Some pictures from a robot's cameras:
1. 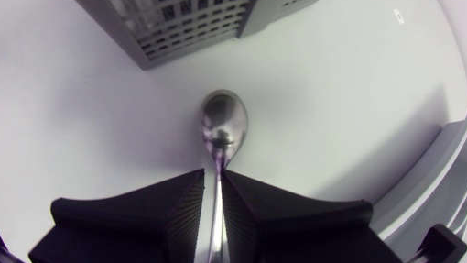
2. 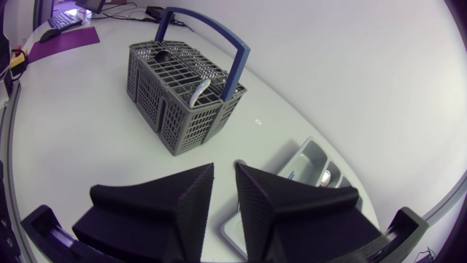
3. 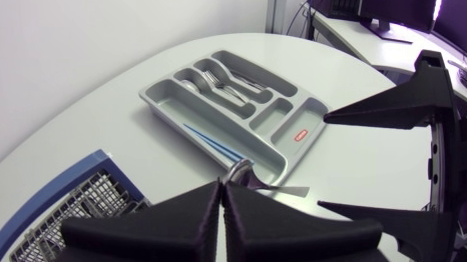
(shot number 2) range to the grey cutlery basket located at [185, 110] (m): 0.210
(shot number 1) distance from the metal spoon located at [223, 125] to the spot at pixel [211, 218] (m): 0.061
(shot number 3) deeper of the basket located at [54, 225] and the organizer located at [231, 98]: organizer
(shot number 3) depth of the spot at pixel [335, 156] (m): 0.438
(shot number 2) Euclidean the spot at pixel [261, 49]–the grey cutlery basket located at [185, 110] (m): 0.582
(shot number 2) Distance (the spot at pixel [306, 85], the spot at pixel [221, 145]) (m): 0.453
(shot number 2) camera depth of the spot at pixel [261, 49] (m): 0.664
